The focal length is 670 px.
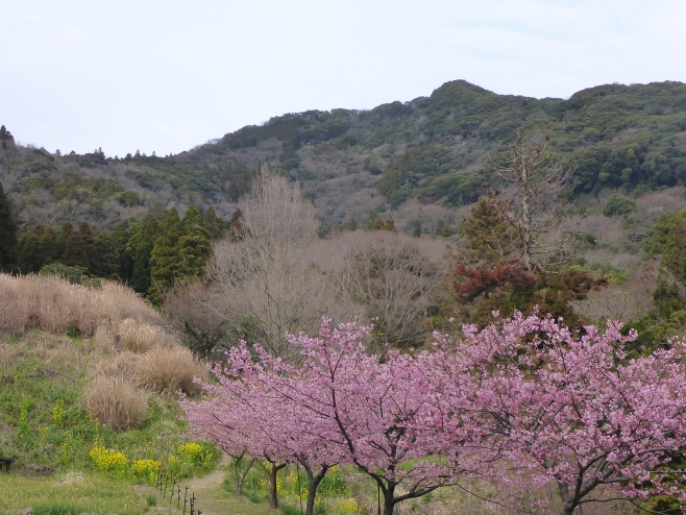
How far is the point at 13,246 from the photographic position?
37.4 m

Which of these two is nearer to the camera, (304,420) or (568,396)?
(568,396)

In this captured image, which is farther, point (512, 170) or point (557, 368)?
point (512, 170)

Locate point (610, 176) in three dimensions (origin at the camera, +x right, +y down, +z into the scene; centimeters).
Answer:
(2475, -740, 6275)

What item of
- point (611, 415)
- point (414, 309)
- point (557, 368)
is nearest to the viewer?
point (611, 415)

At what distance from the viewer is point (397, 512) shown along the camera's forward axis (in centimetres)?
1446

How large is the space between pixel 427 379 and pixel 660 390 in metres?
3.05

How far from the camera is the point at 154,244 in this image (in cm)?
4067

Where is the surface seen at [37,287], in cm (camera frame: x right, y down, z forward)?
(-1104, 108, 2377)

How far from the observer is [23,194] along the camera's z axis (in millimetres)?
60113

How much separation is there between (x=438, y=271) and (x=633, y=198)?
3271 centimetres

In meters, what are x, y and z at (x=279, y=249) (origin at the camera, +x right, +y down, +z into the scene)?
(-2.38, -0.27, 25.08)

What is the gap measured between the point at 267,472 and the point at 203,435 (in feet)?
9.89

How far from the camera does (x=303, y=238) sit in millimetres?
27316

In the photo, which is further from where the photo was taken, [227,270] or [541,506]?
[227,270]

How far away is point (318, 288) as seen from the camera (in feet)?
87.1

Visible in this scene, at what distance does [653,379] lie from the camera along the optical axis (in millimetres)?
6916

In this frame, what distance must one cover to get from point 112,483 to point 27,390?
5.61 m

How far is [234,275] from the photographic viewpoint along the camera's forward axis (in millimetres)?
28721

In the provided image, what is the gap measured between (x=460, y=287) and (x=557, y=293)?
332 cm

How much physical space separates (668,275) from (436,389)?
2569 cm

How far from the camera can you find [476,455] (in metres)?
8.89

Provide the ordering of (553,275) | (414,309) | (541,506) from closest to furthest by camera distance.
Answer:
(541,506) < (553,275) < (414,309)
